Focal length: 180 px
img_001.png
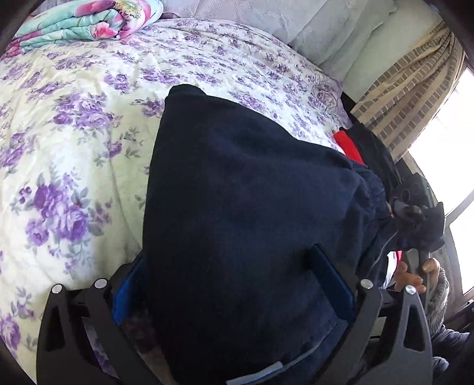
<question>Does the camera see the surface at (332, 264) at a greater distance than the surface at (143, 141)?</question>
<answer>No.</answer>
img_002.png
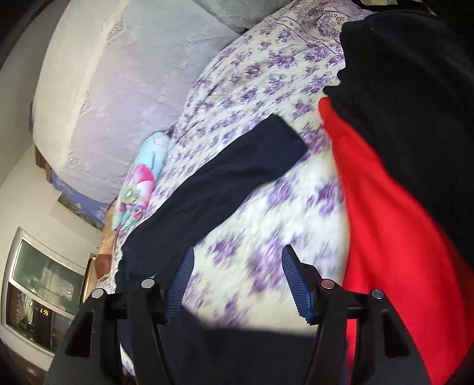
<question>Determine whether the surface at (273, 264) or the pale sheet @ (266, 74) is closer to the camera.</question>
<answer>The surface at (273, 264).</answer>
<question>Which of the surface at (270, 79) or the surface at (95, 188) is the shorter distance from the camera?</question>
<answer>The surface at (270, 79).</answer>
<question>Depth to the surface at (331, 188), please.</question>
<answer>Approximately 169 millimeters.</answer>
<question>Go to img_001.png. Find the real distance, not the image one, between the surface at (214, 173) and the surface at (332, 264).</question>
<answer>Approximately 81 millimeters.</answer>
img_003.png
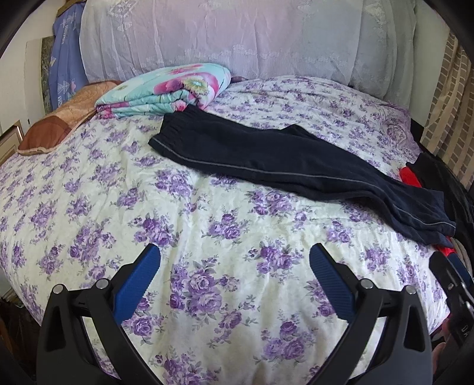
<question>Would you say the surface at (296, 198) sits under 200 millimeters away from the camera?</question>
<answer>No.</answer>
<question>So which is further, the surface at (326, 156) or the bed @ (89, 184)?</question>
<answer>The surface at (326, 156).</answer>
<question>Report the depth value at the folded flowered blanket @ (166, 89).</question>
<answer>Approximately 441 millimeters.</answer>
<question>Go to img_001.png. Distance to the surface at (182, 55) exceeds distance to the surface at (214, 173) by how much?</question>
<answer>Approximately 205 millimeters.</answer>
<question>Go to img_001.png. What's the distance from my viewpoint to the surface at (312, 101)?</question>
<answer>Approximately 663 millimeters.</answer>
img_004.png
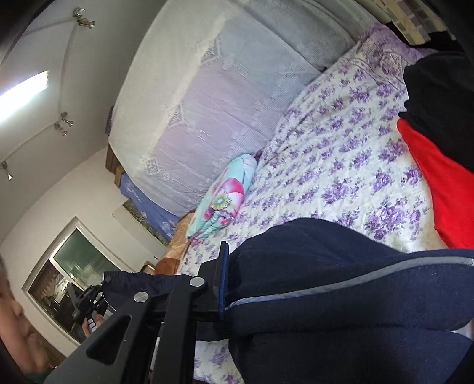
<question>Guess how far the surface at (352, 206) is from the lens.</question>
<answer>Approximately 278 millimeters.</answer>
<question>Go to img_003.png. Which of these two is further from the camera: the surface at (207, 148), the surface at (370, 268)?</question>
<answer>The surface at (207, 148).</answer>
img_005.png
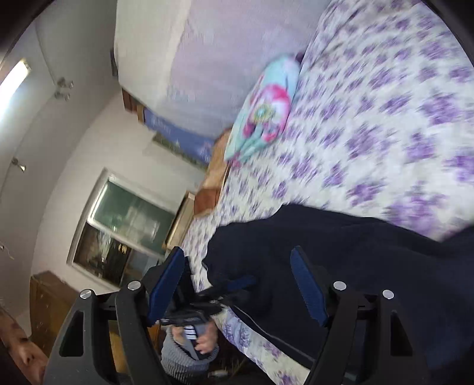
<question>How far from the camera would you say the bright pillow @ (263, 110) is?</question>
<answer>Approximately 521 millimeters.</answer>
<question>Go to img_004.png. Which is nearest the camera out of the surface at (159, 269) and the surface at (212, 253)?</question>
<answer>The surface at (212, 253).</answer>
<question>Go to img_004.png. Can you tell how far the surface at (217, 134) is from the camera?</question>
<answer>Approximately 966 millimeters.</answer>
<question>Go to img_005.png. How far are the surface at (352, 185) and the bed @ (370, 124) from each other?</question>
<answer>Approximately 115 millimeters.</answer>
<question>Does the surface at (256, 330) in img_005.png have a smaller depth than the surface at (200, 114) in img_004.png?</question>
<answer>Yes.</answer>
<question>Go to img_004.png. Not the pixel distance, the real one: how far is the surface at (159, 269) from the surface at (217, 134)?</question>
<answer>Approximately 881 millimeters.</answer>
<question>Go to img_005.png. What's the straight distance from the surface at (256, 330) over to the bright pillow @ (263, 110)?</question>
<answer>Approximately 571 millimeters.</answer>
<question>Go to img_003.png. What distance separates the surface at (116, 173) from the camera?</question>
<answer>Approximately 271 millimeters.</answer>
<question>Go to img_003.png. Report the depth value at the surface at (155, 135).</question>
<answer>Approximately 321 millimeters.</answer>
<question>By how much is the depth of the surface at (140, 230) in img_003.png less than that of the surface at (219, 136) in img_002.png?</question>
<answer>275 millimeters.</answer>
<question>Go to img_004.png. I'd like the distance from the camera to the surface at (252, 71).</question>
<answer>Approximately 674 millimeters.</answer>
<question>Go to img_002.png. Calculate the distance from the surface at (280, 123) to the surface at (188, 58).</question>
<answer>Approximately 530 millimeters.</answer>
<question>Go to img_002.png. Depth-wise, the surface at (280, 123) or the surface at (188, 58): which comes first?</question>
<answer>The surface at (280, 123).</answer>
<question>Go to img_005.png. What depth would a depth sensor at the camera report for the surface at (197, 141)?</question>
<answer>Approximately 1560 millimeters.</answer>
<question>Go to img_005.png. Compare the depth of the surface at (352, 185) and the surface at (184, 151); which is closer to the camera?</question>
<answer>The surface at (352, 185).</answer>
